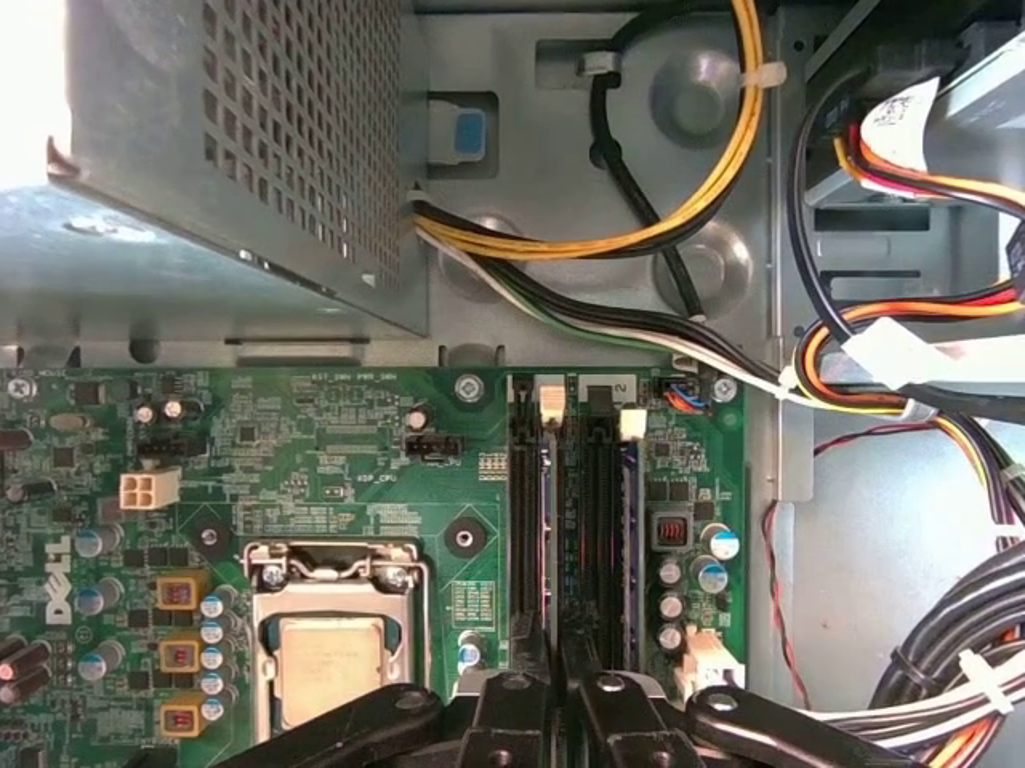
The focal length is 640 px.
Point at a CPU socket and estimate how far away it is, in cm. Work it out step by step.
Location: (327, 648)
Opposite edges: (253, 642), (428, 631)
Apparent span = √((428 - 253)² + (642 - 631)²) = 175 px
Real span ≈ 4.9 cm
Depth = focal length × real span / apparent span = 640 × 4.9 / 175 = 17.9 cm
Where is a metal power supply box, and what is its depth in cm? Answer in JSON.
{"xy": [241, 146], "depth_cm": 6.8}
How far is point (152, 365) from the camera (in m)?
0.19
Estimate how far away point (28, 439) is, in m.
0.19
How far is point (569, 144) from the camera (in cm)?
19.1
